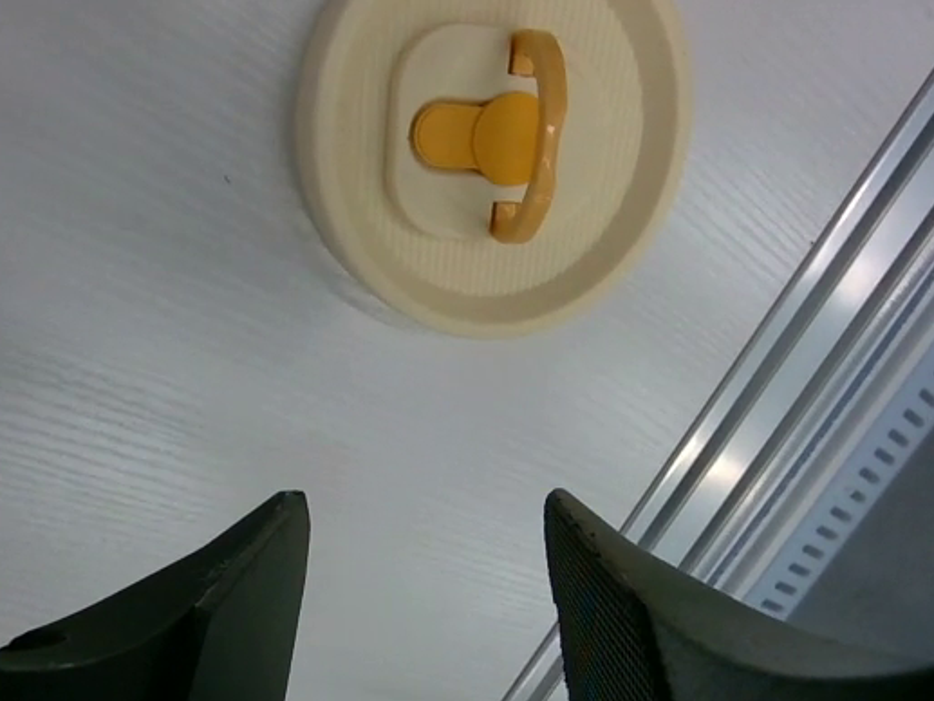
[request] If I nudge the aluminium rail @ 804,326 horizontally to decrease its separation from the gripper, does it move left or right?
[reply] Left.
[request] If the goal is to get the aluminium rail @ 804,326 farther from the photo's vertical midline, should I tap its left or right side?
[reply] Left.
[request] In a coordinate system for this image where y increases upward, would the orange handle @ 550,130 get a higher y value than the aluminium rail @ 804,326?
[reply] Yes.
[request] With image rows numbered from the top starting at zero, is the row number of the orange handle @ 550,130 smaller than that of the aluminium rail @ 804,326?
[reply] Yes.
